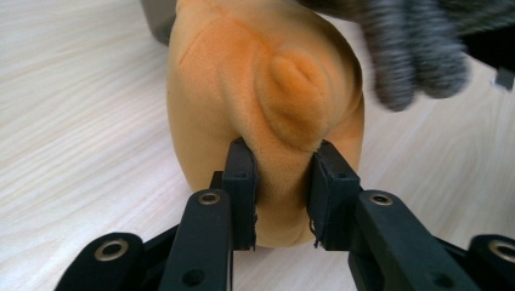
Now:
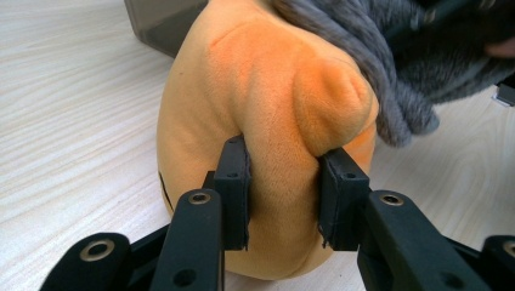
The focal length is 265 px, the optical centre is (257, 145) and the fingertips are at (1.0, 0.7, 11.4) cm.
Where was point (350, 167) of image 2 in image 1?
[351, 176]
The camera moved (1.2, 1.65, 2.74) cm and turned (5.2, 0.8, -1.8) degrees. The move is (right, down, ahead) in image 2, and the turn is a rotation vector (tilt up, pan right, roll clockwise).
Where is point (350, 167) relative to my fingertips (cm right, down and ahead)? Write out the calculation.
In image 1: (351, 176)
Lens distortion: small
Corrected for the turn = (351, 176) rotated by (-5.2, -0.8, 1.8) degrees = (347, 203)
Shift in y = 203 − 167 = 36 px
Pixels from centre = 203 − 145 = 58 px
Depth = (focal length × move down − pixels from centre × move ahead) ÷ shift = (265 × 1.65 − 58 × 2.74) ÷ 36 = (437.25 − 158.92) ÷ 36 = 278.33 ÷ 36 = 7.7 cm
Right of the camera = (x − centre x) × depth ÷ focal length = (350 − 257) × 7.7 ÷ 265 = 2.7 cm
Down from the camera = (y − centre y) × depth ÷ focal length = (167 − 145) × 7.7 ÷ 265 = 0.6 cm
Offset = (right, down, depth) − fingertips = (2.7, 0.6, 7.7) − (1.0, 0.7, 11.4) = (1.7, -0.1, -3.7) cm
Between the fingers? maybe
